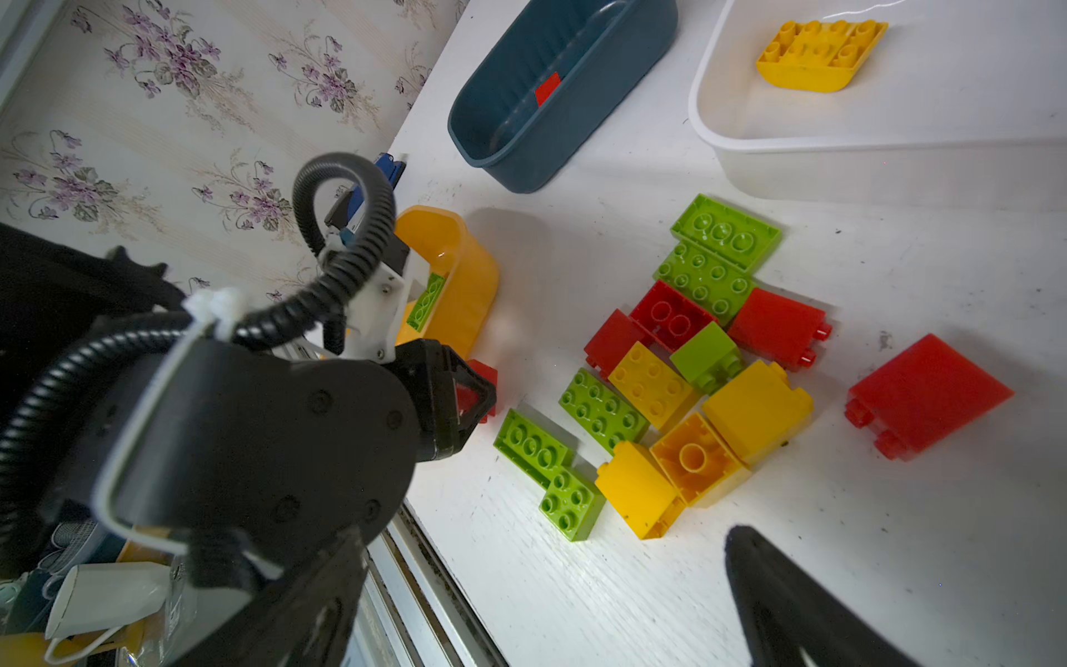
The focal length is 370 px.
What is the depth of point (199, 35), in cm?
53.7
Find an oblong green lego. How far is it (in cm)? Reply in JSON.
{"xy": [598, 408], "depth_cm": 26.1}
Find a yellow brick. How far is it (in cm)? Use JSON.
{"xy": [653, 387], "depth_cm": 23.4}
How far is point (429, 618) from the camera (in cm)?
29.9
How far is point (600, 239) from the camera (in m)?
0.324
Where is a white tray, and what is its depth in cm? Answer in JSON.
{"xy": [946, 65], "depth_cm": 21.5}
